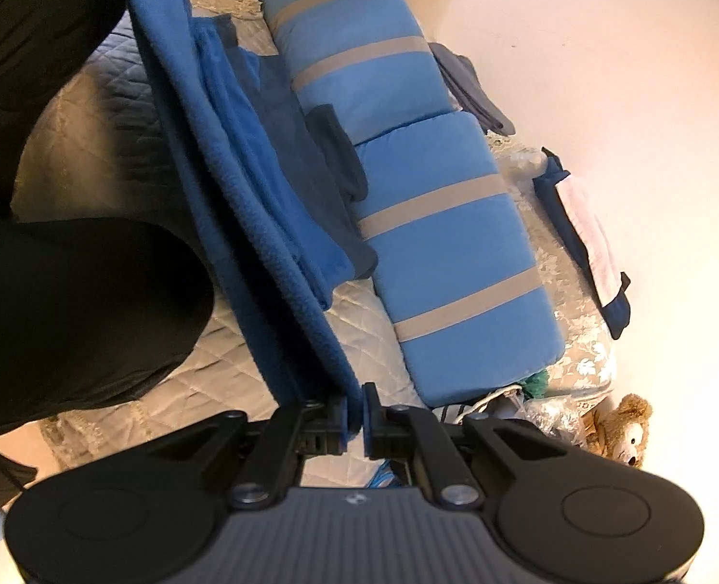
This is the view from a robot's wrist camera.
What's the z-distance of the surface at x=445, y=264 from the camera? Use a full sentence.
The z-distance from the camera to the surface at x=445, y=264 is 69cm.
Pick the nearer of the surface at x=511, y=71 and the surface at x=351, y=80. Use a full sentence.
Between the surface at x=351, y=80 and the surface at x=511, y=71, the nearer to the camera turns out to be the surface at x=351, y=80.
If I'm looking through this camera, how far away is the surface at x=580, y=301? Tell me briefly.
The surface at x=580, y=301 is at a depth of 72cm.
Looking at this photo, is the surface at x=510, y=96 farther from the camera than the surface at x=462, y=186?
Yep.
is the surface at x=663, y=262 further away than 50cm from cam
Yep.
